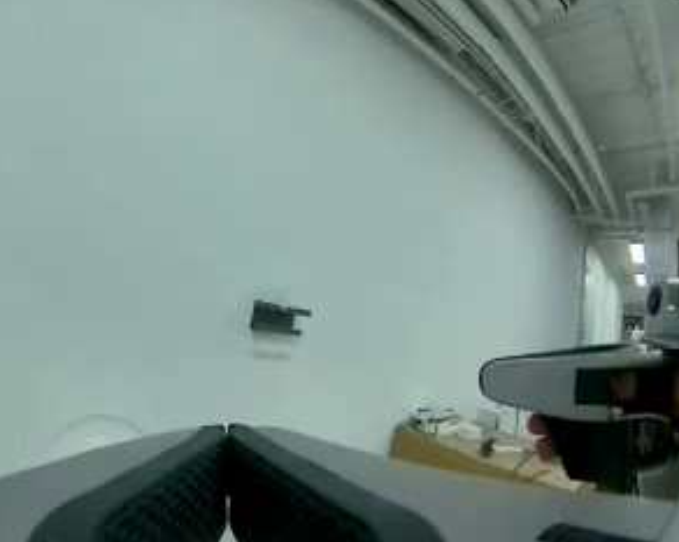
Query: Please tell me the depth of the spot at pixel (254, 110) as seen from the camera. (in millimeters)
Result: 1078 mm.
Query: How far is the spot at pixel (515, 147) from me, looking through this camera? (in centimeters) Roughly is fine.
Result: 265 cm.
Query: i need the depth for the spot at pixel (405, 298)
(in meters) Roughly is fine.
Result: 1.65 m.
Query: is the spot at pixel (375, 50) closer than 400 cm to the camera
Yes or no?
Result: Yes.
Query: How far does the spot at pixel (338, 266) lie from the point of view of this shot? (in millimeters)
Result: 1351 mm.
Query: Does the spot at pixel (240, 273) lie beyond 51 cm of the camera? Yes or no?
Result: Yes.
